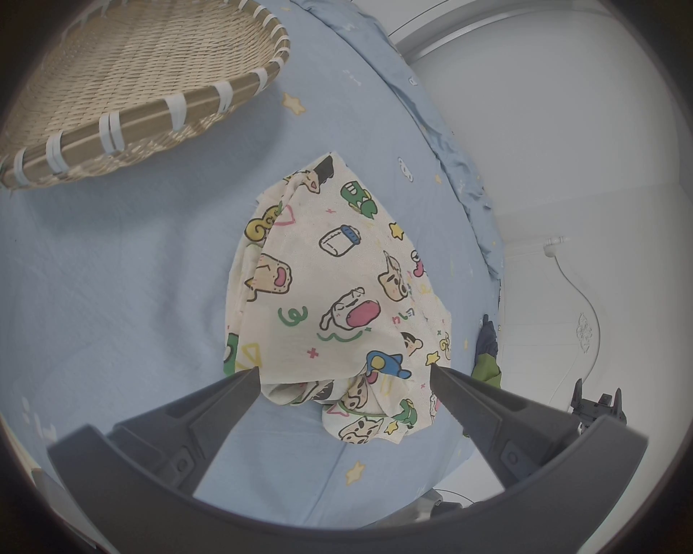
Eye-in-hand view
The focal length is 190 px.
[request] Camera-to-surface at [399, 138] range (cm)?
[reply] About 33.2 centimetres
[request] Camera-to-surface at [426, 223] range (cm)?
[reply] About 34.3 centimetres
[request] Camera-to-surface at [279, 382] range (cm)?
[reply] About 10.5 centimetres
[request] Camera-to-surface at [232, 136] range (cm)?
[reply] About 12.3 centimetres
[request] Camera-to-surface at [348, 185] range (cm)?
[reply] About 18.5 centimetres
